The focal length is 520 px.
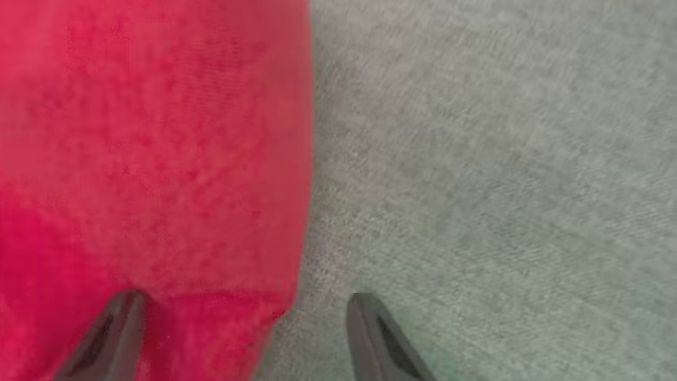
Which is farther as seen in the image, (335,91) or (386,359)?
(335,91)

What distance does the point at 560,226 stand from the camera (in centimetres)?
12.2

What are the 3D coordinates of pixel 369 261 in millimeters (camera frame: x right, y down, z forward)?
(7, 16, 119)

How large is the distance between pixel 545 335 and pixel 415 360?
0.130ft

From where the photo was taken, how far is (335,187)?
0.123 m

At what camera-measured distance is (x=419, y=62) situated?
0.438ft

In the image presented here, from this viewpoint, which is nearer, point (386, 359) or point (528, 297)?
point (386, 359)

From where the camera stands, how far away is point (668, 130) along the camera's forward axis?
0.426 feet

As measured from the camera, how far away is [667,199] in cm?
12.5

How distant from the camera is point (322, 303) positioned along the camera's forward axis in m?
0.116

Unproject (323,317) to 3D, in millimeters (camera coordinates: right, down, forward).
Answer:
(-3, 28, 115)

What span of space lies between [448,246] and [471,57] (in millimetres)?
47

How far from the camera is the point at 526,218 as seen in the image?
12.2cm

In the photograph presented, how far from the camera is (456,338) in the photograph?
11.5 centimetres

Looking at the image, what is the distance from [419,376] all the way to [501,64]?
0.080 meters

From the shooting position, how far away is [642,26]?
0.138m

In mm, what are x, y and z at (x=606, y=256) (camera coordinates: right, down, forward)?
(56, 14, 120)

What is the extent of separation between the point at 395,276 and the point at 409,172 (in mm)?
24

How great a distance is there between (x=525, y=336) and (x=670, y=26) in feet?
0.271
